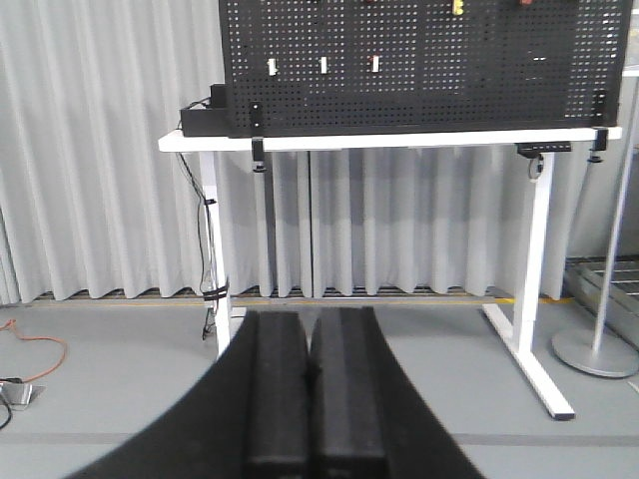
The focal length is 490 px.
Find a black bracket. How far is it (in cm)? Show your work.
Pixel: (256, 115)
Edges: (255, 102), (259, 171)
Size in pixels = sqrt((259 - 255)^2 + (171 - 102)^2) = 69 px
True size ≈ 17.5 cm
Depth = focal length * true size / size in pixels = 490 * 17.5 / 69 = 124.3 cm
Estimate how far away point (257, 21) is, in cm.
118.4
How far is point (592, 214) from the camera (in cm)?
218.9
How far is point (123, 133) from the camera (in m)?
2.030
